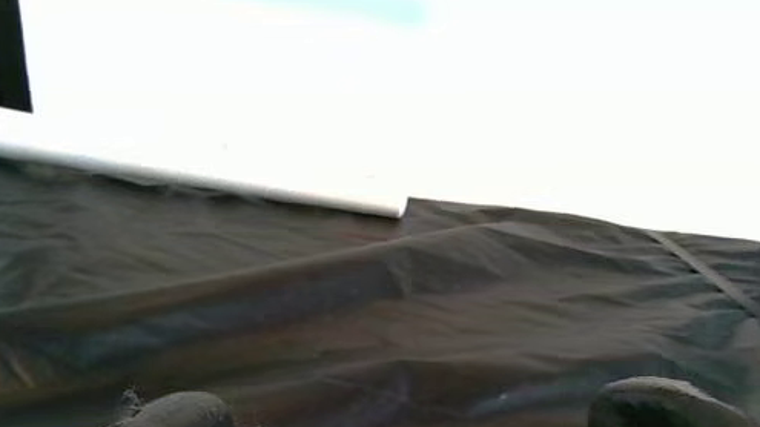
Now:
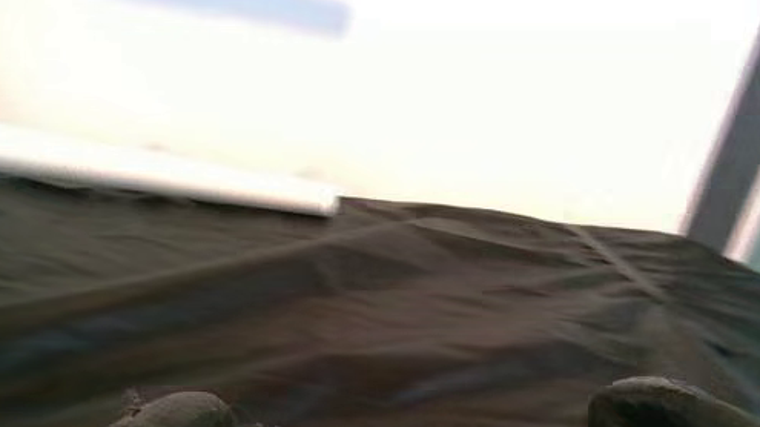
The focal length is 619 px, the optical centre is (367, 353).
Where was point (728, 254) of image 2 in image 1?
out of view
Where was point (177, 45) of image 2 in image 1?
[255, 45]
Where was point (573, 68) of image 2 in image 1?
[661, 66]
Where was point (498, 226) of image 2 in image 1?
[575, 231]
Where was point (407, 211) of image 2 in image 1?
[481, 214]
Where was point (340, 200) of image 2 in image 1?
[410, 201]
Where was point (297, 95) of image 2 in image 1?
[371, 95]
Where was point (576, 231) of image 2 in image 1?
[659, 237]
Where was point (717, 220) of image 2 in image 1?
out of view
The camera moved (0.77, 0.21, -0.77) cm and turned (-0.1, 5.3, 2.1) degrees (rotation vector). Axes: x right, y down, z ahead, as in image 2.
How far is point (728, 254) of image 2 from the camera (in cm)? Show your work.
Match in image 1: out of view, so can't triangulate
Estimated depth ≈ 67.9 cm
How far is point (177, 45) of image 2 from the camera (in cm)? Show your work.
Match in image 1: (255, 45)
Lens distortion: small
Without the rotation = (255, 45) rotated by (0.1, -5.3, -2.1) degrees = (183, 42)
Parallax in x = 183 - 177 = 6 px, too small to triangulate
Estimated depth ≈ 53.9 cm
